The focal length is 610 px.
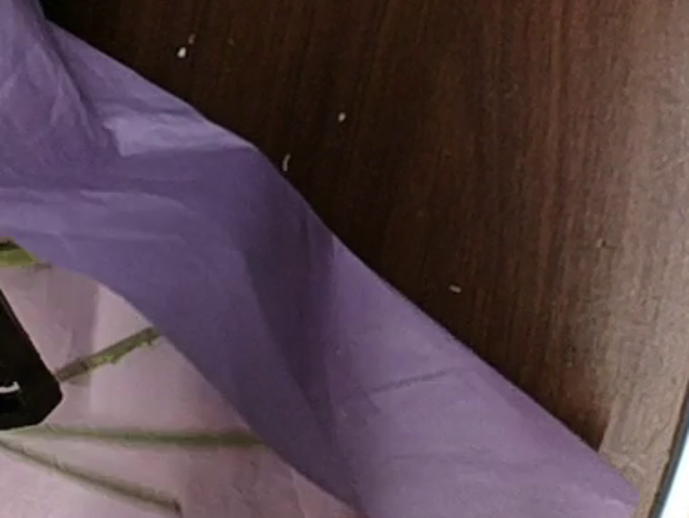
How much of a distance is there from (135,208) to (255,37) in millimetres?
71

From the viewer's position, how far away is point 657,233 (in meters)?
0.16

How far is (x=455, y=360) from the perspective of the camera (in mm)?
175

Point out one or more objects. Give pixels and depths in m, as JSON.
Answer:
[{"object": "table", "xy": [480, 59], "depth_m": 0.173}, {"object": "paper", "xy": [208, 259], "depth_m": 0.181}]

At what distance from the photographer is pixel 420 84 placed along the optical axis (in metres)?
0.18

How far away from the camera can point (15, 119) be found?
6.76 inches

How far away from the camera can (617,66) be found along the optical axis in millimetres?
159

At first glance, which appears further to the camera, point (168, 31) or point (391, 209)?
point (168, 31)

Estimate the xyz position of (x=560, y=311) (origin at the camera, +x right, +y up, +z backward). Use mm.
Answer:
(62, -15, -167)

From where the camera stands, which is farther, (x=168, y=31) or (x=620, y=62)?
(x=168, y=31)

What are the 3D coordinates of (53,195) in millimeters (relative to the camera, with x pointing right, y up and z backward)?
(-91, 19, -177)

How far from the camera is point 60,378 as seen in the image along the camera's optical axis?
0.755ft

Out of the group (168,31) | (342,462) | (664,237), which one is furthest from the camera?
(168,31)

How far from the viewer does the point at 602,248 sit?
0.16 meters

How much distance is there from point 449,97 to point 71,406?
0.19m

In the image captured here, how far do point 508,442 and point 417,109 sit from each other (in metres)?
0.10

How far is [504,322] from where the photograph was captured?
173 mm

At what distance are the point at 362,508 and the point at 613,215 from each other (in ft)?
0.38
